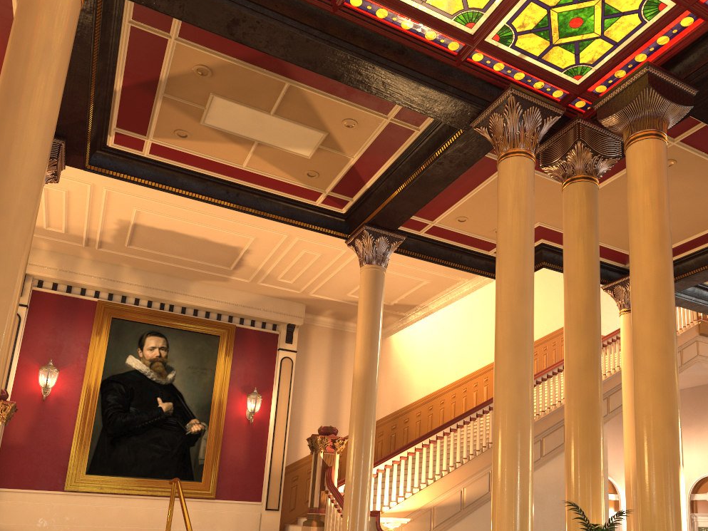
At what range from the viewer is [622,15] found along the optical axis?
555 cm

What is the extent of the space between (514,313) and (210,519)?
8.31 metres

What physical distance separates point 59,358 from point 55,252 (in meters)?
1.85

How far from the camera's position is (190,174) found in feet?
27.6

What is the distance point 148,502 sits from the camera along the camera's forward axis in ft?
35.9

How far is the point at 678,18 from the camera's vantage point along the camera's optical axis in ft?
18.1

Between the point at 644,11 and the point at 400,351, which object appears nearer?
the point at 644,11

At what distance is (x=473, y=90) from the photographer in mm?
6308

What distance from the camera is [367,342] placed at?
829 cm

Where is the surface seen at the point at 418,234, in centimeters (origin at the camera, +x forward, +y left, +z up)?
(951, -97, 46)

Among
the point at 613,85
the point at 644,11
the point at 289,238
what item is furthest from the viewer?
the point at 289,238

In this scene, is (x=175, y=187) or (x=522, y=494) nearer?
(x=522, y=494)

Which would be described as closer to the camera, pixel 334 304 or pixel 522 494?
pixel 522 494

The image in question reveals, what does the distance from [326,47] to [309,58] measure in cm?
21

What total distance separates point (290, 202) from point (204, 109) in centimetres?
195

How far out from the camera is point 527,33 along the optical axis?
584 centimetres

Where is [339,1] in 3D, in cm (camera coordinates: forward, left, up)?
(566, 14, 216)

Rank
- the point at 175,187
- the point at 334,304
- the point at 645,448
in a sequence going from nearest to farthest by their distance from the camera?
1. the point at 645,448
2. the point at 175,187
3. the point at 334,304

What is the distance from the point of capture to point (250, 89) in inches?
272

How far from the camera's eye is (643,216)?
533cm

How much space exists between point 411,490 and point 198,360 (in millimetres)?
4911

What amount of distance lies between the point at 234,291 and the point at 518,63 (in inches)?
312

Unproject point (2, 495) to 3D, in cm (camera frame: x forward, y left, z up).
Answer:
(1015, 573, -376)
